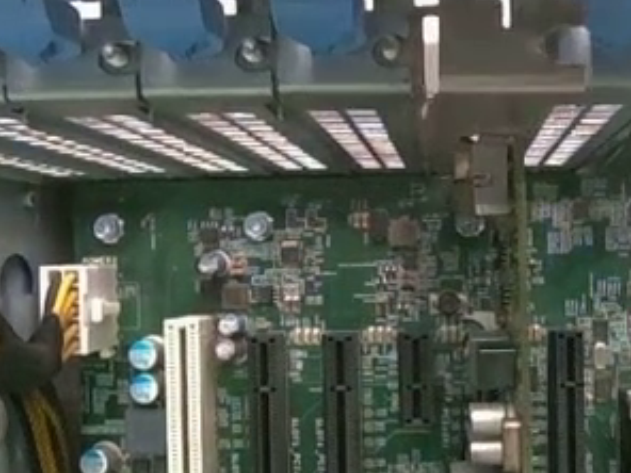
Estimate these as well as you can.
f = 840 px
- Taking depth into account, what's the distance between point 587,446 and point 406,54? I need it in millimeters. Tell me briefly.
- roughly 142 millimetres
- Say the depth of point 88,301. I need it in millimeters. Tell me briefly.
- 224 millimetres.
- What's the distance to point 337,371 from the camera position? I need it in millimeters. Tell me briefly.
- The depth is 224 millimetres.
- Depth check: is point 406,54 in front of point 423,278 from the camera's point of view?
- Yes
